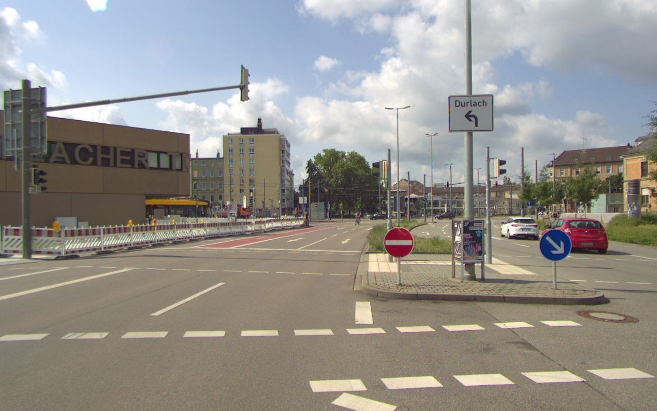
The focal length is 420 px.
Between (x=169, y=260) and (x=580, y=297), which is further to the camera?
(x=169, y=260)

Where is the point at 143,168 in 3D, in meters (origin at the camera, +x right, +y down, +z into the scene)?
(-13.64, -2.59, 30.42)

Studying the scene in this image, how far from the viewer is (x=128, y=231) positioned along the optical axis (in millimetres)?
19187

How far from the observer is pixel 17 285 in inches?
317

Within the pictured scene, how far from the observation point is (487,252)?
51.3ft

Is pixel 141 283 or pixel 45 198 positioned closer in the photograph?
pixel 141 283

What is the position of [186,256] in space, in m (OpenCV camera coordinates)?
(-4.60, 1.59, 13.44)

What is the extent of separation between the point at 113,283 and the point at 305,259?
238 inches

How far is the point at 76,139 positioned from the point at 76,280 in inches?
891

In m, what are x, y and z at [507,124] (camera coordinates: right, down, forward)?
(3.73, -1.61, 8.89)

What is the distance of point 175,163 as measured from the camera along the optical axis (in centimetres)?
3235

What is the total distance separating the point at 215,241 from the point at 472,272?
14.1 m

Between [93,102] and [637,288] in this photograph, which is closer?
[637,288]

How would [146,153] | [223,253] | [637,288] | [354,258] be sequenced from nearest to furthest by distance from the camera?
1. [637,288]
2. [354,258]
3. [223,253]
4. [146,153]

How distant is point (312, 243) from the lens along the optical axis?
795 inches

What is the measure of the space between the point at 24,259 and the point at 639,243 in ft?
89.9

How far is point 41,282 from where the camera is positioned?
826 cm

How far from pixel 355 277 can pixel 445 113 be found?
400 centimetres

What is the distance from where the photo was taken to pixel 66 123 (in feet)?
88.4

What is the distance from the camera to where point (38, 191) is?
1014 inches

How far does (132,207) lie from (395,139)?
26431 millimetres

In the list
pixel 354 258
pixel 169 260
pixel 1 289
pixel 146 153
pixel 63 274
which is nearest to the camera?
pixel 1 289

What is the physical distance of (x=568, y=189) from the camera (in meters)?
32.7
